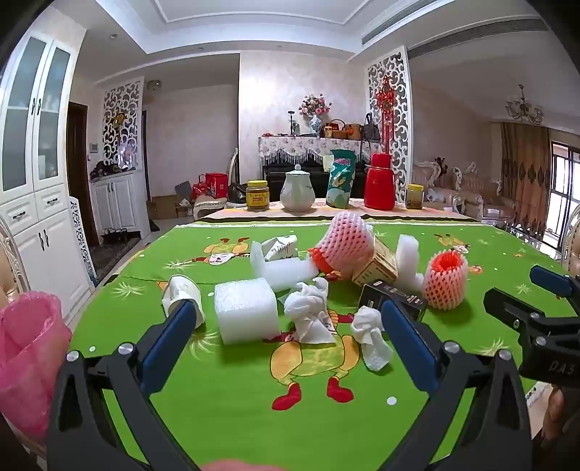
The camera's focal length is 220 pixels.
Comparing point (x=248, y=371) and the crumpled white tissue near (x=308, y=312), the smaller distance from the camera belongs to point (x=248, y=371).
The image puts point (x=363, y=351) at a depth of two hundred eleven millimetres.
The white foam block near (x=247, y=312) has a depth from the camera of two hundred twenty-three millimetres.
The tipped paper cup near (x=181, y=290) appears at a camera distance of two hundred fifty-three millimetres.
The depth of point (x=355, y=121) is two thousand seven hundred six millimetres.
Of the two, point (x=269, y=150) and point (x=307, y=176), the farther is point (x=269, y=150).
